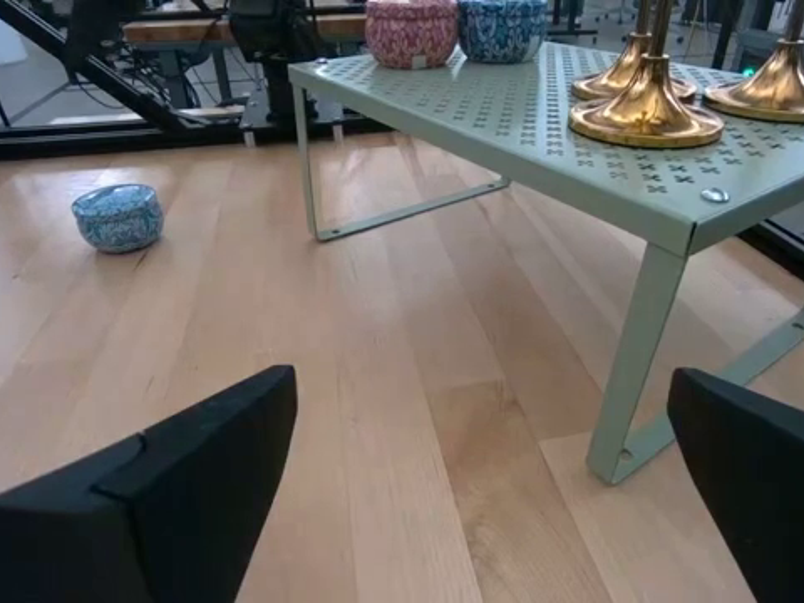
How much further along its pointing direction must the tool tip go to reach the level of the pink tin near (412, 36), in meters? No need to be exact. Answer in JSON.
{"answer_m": 0.29}
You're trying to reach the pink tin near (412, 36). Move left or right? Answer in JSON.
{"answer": "left"}
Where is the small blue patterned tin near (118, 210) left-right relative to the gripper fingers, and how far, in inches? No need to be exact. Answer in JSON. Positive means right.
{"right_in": -10}
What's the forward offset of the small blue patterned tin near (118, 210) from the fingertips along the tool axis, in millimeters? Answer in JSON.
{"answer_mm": 318}
